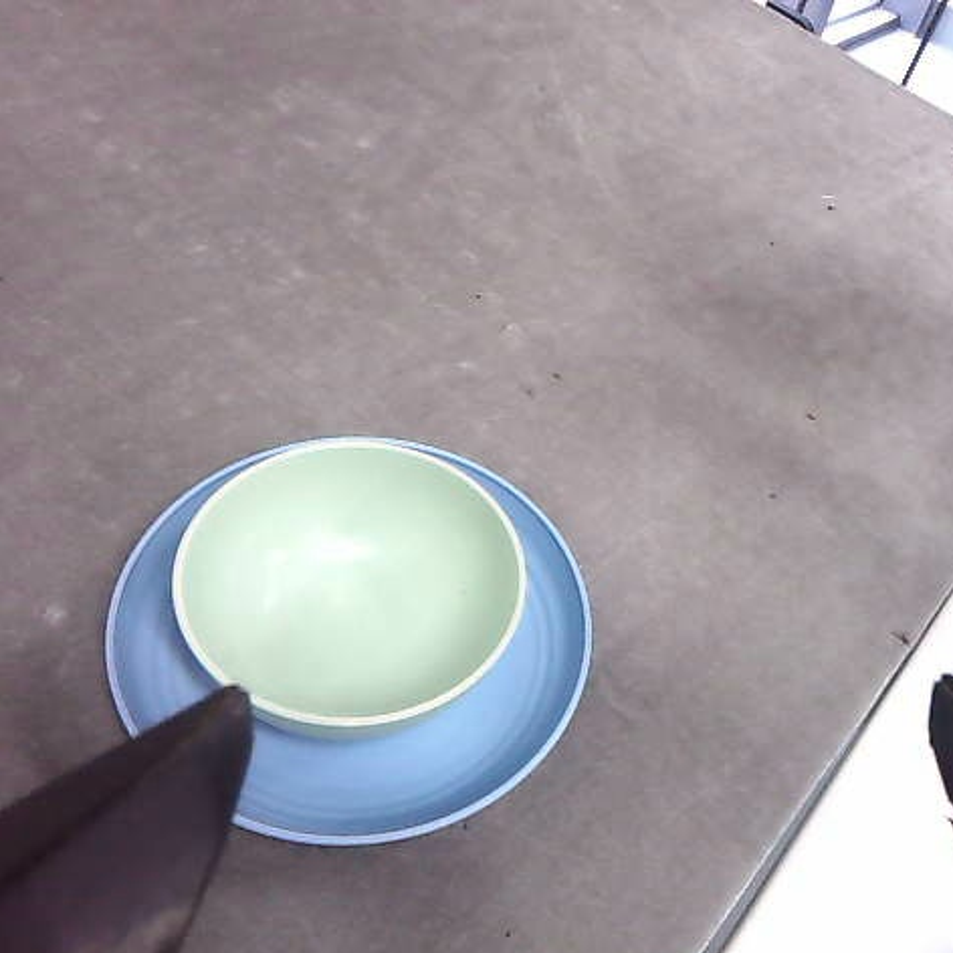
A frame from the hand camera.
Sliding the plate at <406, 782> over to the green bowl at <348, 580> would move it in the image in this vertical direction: up.
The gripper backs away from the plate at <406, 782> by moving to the right.
